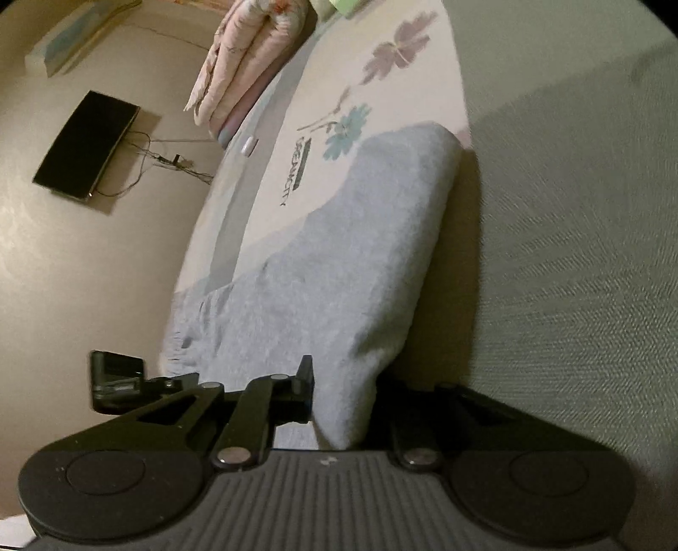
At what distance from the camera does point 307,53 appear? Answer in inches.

22.1 in.

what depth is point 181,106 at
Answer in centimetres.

The depth is 172.8 cm.

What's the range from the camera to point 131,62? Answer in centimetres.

It's roughly 148.6 cm from the lens.

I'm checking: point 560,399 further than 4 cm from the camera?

Yep.

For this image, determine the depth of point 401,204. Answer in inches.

About 4.6 in.

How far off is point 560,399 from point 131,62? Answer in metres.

I'd say 2.708 m.

